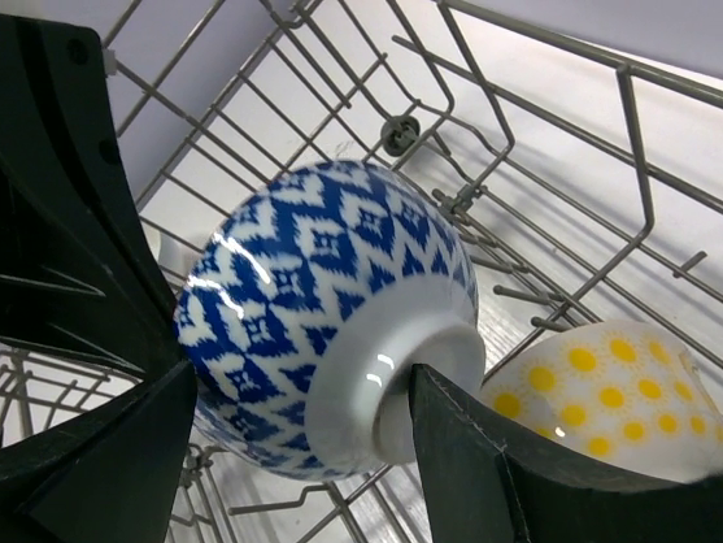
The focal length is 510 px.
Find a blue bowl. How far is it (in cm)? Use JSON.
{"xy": [308, 260], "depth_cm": 13.4}
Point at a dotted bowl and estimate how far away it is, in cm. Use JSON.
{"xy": [606, 390], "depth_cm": 18.0}
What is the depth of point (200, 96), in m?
0.704
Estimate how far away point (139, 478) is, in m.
0.102
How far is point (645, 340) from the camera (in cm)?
19.3
